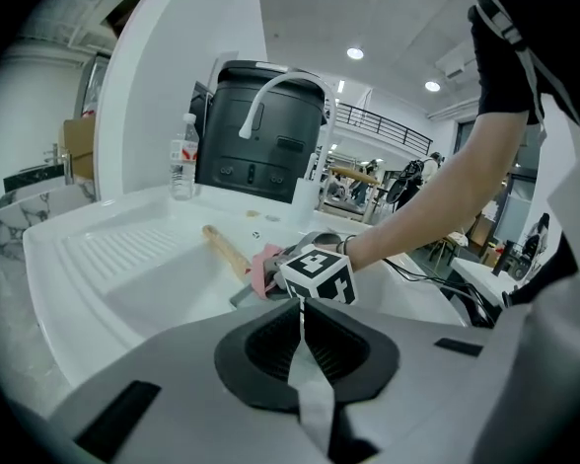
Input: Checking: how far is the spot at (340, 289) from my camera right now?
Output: 160 millimeters
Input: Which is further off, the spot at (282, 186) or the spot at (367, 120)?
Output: The spot at (367, 120)
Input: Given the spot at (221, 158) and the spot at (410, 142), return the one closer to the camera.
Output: The spot at (221, 158)
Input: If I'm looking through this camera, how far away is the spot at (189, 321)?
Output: 225 millimeters
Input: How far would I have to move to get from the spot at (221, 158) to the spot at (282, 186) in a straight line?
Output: 305 millimeters
